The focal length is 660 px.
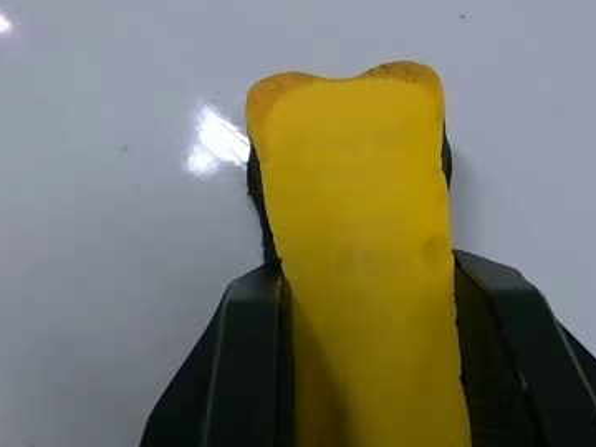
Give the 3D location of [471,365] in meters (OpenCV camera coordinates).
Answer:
(0.023, 0.019, 0.087)

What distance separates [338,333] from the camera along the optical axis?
0.091 m

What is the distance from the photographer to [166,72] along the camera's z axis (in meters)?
0.146

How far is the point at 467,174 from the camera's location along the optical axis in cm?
12.4

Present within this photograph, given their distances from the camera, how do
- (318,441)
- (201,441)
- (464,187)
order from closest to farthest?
(201,441) → (318,441) → (464,187)

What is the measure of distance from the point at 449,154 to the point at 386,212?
25 millimetres

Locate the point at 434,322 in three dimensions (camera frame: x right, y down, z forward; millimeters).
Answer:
(19, 14, 91)

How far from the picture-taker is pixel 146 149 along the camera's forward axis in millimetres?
140

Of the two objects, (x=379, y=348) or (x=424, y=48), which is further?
(x=424, y=48)

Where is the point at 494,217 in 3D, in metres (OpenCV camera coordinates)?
(0.037, -0.001, 0.121)

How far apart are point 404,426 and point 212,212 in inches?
2.44

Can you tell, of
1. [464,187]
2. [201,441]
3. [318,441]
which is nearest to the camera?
[201,441]

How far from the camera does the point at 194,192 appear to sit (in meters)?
0.134

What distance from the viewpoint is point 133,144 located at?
0.464 feet

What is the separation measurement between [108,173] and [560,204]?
0.301 feet

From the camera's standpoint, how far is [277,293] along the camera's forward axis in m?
0.087

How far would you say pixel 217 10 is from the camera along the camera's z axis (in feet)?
0.486

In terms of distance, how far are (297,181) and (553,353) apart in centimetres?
4.6

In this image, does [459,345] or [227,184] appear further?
[227,184]

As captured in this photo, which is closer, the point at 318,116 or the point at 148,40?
the point at 318,116

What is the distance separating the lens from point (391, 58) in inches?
5.31

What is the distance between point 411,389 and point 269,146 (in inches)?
1.67

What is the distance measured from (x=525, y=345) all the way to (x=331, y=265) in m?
0.031
